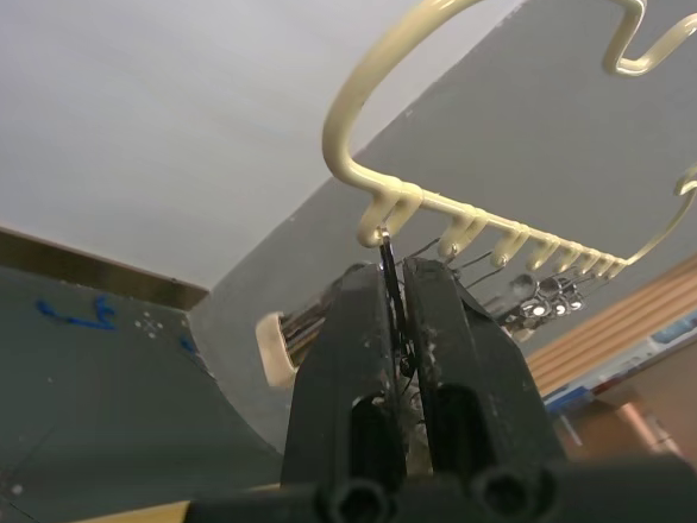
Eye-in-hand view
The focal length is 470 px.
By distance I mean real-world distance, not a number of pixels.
**Question:** What's the distance between pixel (488, 449) and pixel (425, 5)?
**Answer:** I get 6.6 cm.

**Question:** Which is farther out, pixel (434, 26) or pixel (639, 344)?
**Answer:** That's pixel (639, 344).

**Question:** From where this photo was taken, how far away is pixel (481, 332)?
**Answer:** Its depth is about 7.5 cm.

**Question:** I want to know how far pixel (452, 329) is from the camera.
**Answer:** About 7.2 cm from the camera.

**Question:** How far away does pixel (469, 42) sit from the point where this was shot?
**Answer:** I'd estimate 92.2 cm.

